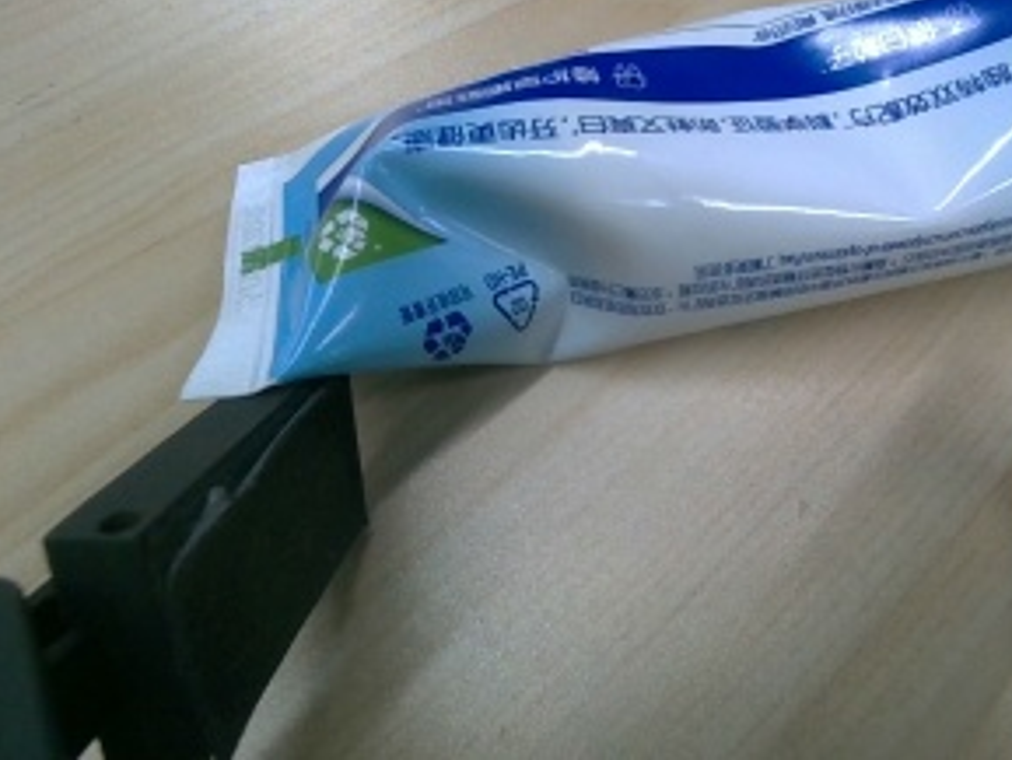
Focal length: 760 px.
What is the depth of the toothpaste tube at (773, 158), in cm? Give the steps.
True size ≈ 4.2 cm
Opposite edges: (742, 16), (806, 307)
Size in pixels = √((806 - 742)² + (307 - 16)²) = 298 px
Depth = focal length · true size / size in pixels = 760 · 4.2 / 298 = 10.7 cm
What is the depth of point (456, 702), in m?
0.094
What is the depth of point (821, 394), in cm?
11.2
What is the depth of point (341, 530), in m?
0.085
